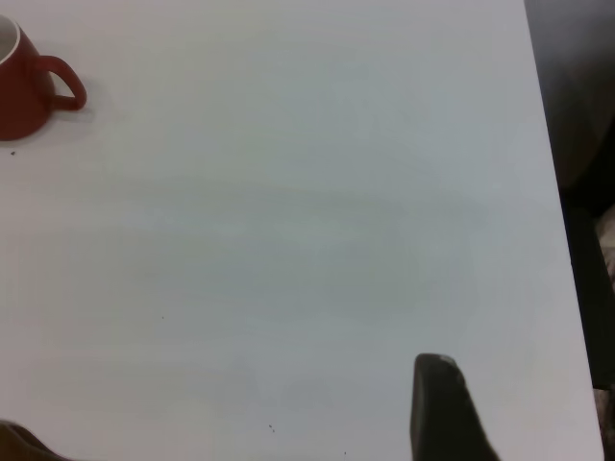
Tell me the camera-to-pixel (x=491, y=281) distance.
0.512 m

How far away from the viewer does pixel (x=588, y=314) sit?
0.729 m

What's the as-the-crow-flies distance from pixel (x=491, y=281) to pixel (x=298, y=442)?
0.215 m

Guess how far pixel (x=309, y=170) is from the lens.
0.557 m

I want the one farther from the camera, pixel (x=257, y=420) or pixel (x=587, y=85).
Pixel (x=587, y=85)

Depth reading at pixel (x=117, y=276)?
0.500 m

